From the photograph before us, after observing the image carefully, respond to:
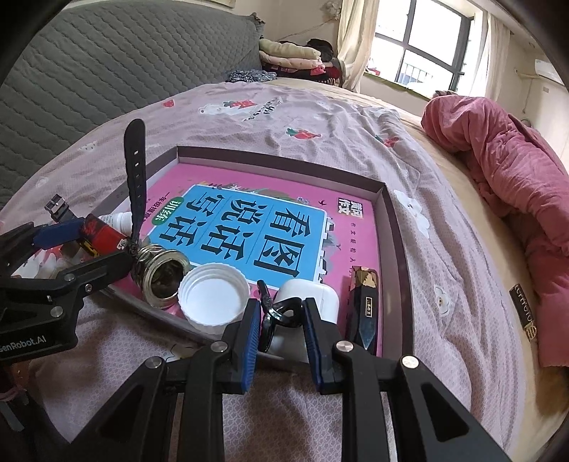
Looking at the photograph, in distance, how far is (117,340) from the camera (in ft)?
0.41

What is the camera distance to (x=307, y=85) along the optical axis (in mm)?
1094

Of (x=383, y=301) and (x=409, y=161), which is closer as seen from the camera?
(x=383, y=301)

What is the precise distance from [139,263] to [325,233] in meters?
0.17

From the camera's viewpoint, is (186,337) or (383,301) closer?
(186,337)

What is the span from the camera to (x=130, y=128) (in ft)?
0.26

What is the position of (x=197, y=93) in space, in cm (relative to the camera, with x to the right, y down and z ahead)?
(-30.5, -56.0, 59.4)

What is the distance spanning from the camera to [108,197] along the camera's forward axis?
18.4 centimetres

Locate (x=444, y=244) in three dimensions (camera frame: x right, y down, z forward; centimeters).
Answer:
(22.6, -0.6, 24.4)

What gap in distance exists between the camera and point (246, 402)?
0.379 ft

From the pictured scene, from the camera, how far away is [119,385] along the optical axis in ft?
0.33

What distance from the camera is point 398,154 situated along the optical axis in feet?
1.38

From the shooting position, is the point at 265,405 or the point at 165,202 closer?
the point at 265,405

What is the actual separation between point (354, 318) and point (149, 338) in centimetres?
15.1

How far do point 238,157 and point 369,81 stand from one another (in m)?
2.80

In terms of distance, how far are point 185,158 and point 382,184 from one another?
28.0 cm

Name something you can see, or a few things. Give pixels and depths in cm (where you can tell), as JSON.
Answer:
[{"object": "pink quilt", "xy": [515, 170]}, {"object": "white earbud case", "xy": [320, 295]}, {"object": "white cap", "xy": [213, 295], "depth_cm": 14.8}, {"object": "small black clip", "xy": [280, 314], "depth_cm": 11.8}]

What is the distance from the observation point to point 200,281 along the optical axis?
0.494 feet
